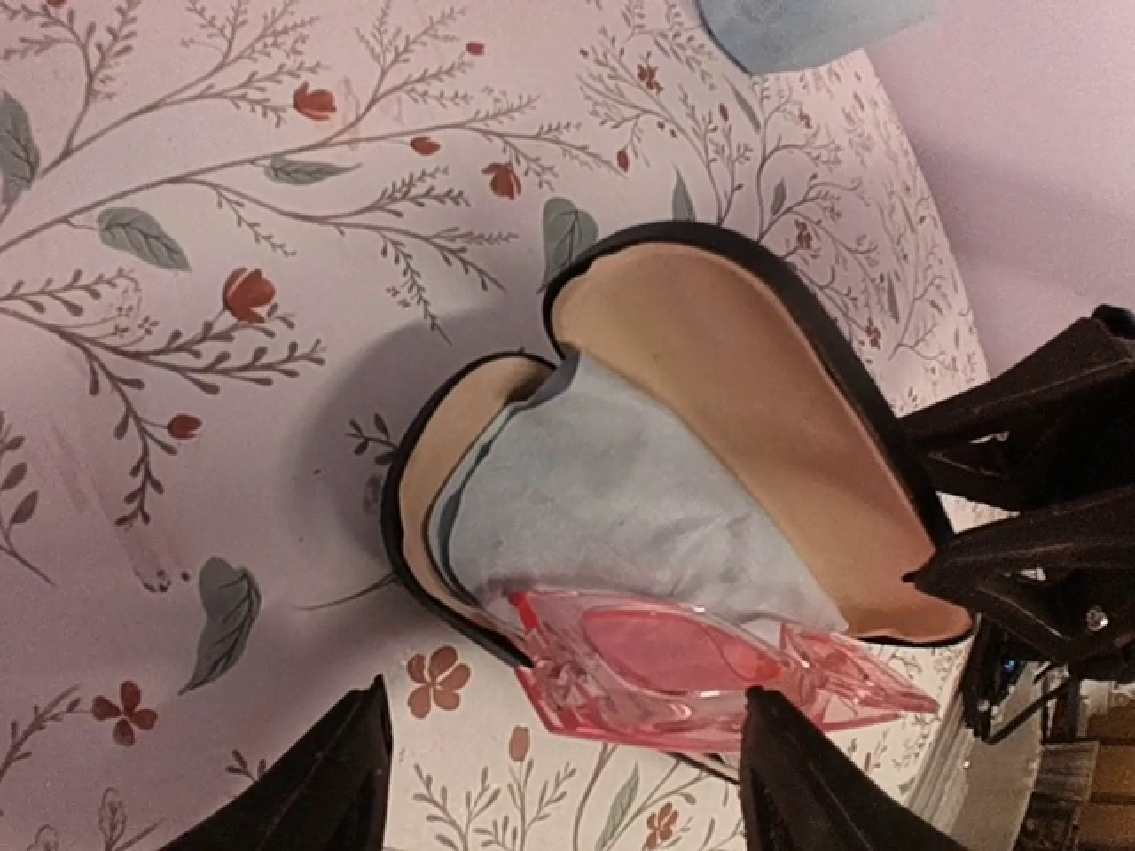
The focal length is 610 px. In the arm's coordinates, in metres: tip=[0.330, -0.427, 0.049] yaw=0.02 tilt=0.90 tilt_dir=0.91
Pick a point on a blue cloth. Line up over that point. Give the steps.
Blue cloth: at (770, 36)
Going straight down, the gripper lands at: (446, 677)
Gap right in the image ≈ 0.126 m
Gap up in the image ≈ 0.247 m
Image right, in the arm's axes = (cos(yaw), sin(yaw)) = (cos(0.02), sin(0.02)) = (1.000, 0.020)
Image up, in the arm's axes = (-sin(yaw), cos(yaw)) = (-0.020, 1.000)
Move = gap right · image right + gap up · image up = 0.126 · (1.000, 0.020) + 0.247 · (-0.020, 1.000) = (0.121, 0.250) m
New position = tip + move = (0.330, -0.427) + (0.121, 0.250) = (0.451, -0.177) m
Distance to move = √(0.121² + 0.250²) = 0.278 m
Lined up already (within 0.02 m)? 0.278 ≥ 0.02, so no
